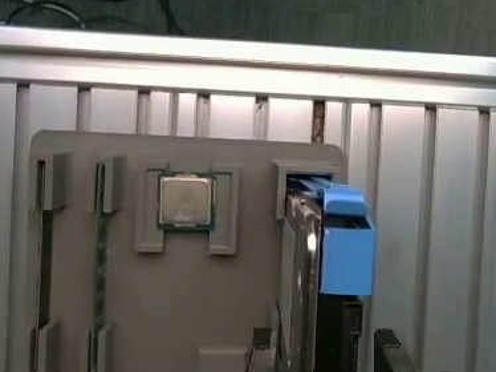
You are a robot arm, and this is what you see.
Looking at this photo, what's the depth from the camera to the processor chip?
33.8 centimetres
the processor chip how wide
3.4 centimetres
